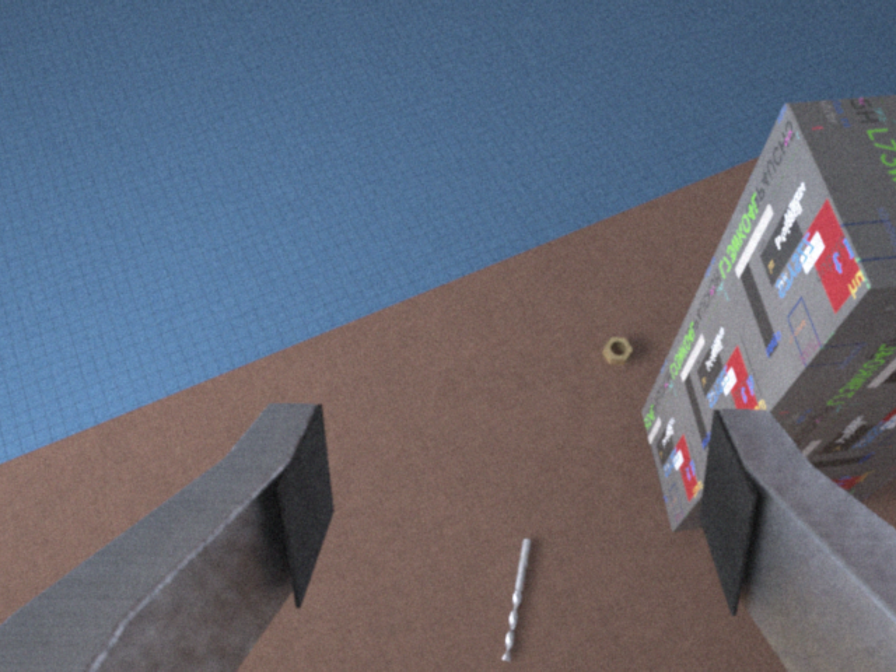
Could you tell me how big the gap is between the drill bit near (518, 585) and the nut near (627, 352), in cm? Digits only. 13
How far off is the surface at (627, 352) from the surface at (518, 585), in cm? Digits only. 17
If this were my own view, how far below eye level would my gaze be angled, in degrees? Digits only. 60
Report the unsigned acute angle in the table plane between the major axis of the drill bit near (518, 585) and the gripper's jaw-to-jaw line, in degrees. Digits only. 81
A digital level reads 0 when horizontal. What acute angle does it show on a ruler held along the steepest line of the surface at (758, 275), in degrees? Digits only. 90
